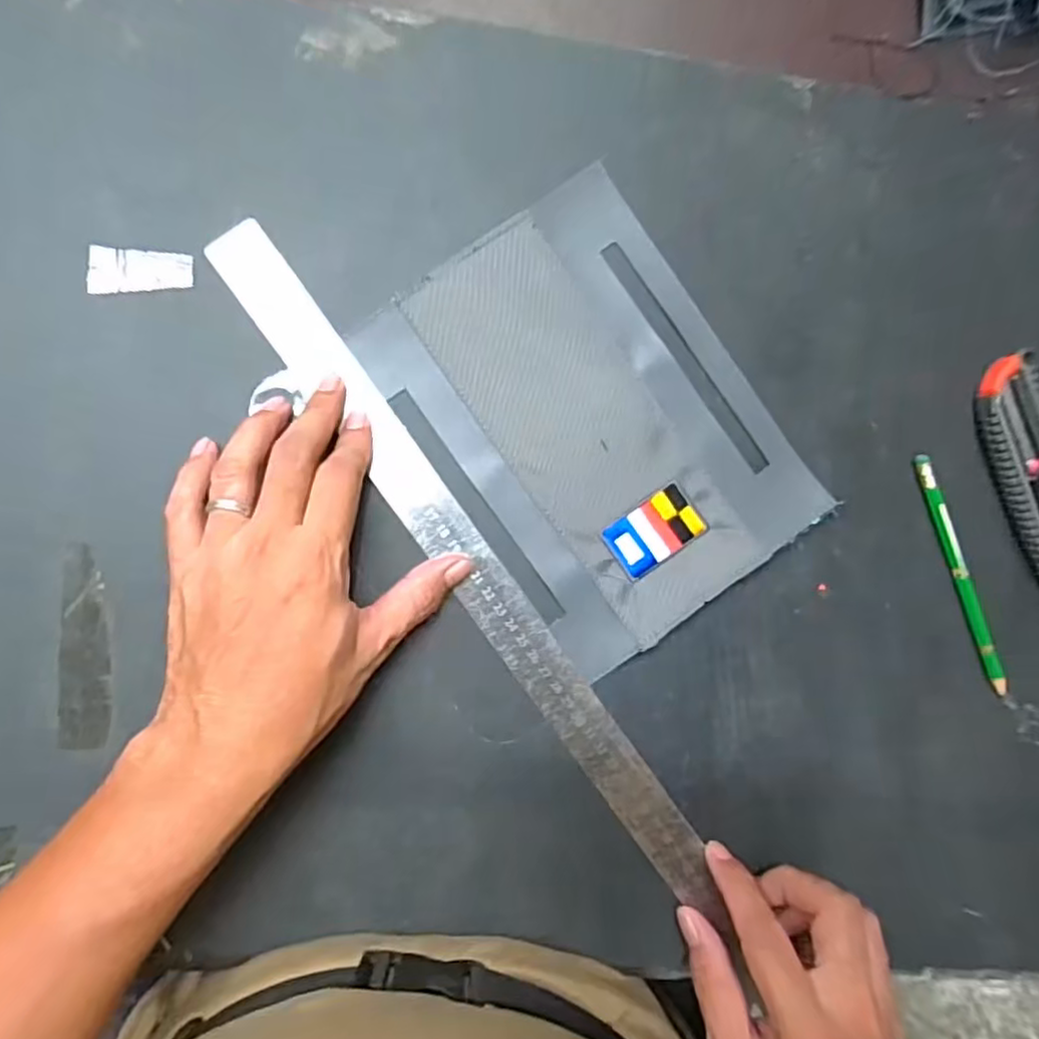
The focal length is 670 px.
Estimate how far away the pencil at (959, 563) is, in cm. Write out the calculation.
Edge pixels: (919, 454), (1003, 697)
Physical size across the line of sight ~ 14.1 cm
Size in the image = sqrt((1003 - 919)**2 + (697 - 454)**2) = 257 px
Distance = focal length * physical size / size in the image = 670 * 14.1 / 257 = 36.8 cm
